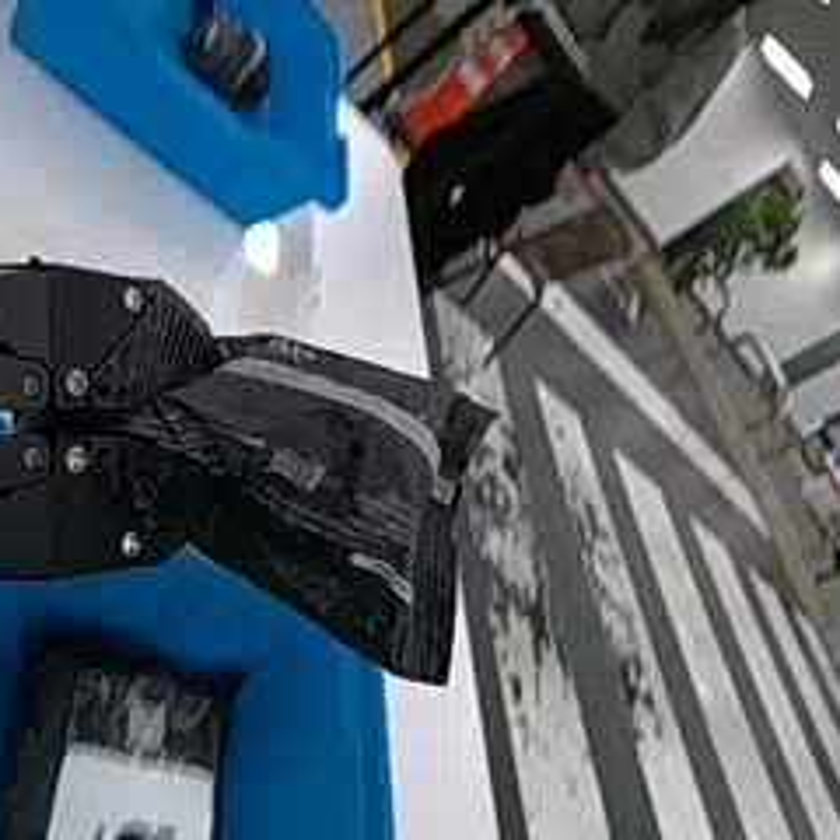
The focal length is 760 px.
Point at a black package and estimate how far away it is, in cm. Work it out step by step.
Location: (113, 778)
Endpoints: (17, 743), (218, 769)
Span in pixels = √((218 − 17)² + (769 − 743)²) = 203 px
Physical span ≈ 7.1 cm
Depth = focal length × physical span / span in pixels = 760 × 7.1 / 203 = 26.6 cm
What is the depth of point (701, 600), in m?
3.813
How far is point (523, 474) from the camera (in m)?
2.794
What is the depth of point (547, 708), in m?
2.071
